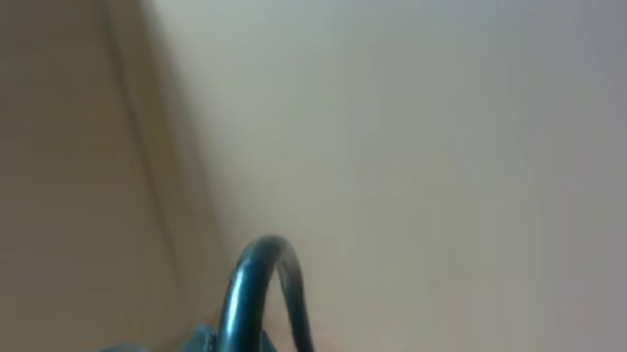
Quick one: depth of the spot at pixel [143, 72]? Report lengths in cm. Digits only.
95.2

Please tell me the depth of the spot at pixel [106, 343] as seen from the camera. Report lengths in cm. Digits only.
92.3

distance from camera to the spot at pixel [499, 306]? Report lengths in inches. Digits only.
24.1

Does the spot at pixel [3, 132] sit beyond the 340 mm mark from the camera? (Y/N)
Y

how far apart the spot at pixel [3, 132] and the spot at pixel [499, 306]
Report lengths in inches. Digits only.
30.9

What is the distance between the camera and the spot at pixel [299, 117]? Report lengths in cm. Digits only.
74.9

